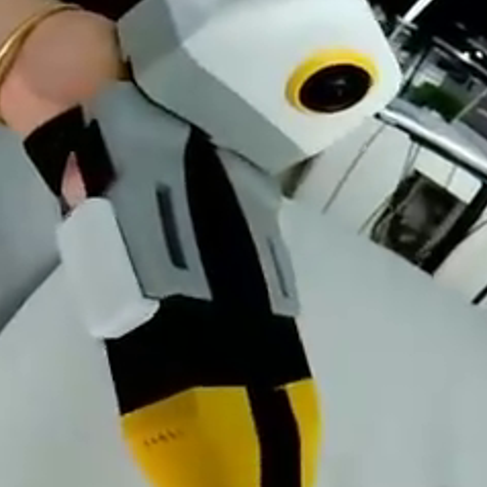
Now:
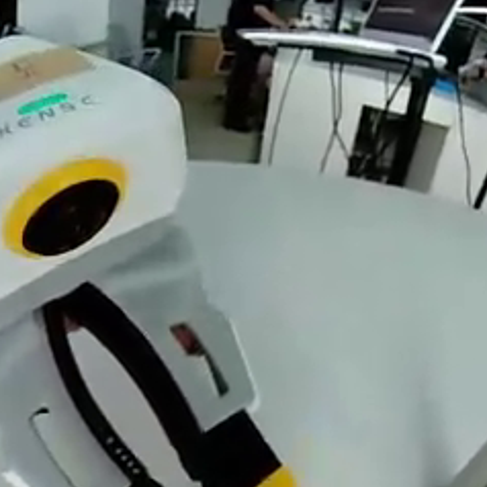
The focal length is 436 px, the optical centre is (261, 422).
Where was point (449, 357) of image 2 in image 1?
[463, 453]
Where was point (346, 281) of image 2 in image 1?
[405, 370]
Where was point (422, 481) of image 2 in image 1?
out of view
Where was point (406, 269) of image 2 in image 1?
[444, 370]
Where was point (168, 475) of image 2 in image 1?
out of view
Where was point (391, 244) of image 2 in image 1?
[437, 344]
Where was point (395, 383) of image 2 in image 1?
[428, 464]
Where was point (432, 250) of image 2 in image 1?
[464, 358]
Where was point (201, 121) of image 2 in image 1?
hidden
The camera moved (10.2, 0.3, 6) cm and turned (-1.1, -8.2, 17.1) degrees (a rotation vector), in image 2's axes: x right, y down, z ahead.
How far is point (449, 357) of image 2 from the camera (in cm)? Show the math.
Same point in image 1: (463, 453)
Lens distortion: too large to triangulate
Depth ≈ 26.6 cm
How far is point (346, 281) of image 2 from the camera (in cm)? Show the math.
Same point in image 1: (405, 370)
Lens distortion: too large to triangulate
Depth ≈ 30.1 cm
